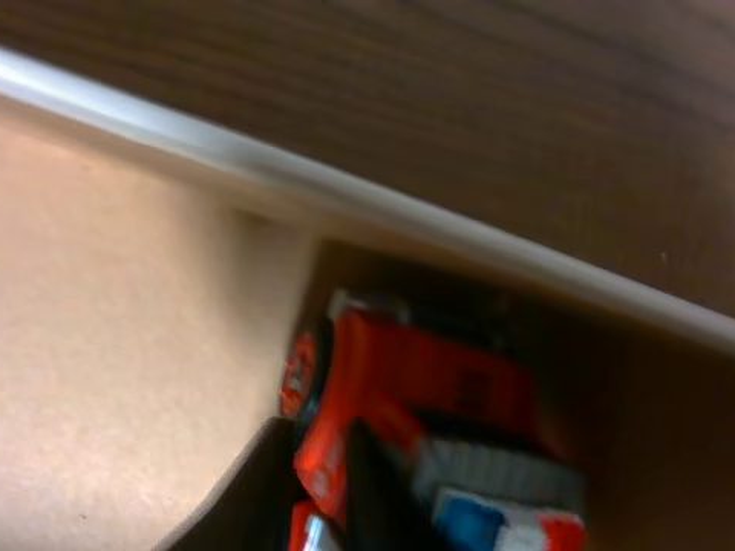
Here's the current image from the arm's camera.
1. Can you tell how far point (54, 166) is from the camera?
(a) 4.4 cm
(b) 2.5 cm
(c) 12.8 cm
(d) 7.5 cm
c
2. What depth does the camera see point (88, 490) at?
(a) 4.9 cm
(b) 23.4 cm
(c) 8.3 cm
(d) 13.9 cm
d
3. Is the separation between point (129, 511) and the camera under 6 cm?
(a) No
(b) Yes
a
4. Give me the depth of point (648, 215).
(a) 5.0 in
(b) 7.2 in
b
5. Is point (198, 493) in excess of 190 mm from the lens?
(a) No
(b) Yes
a
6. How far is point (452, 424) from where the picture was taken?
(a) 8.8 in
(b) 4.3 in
b
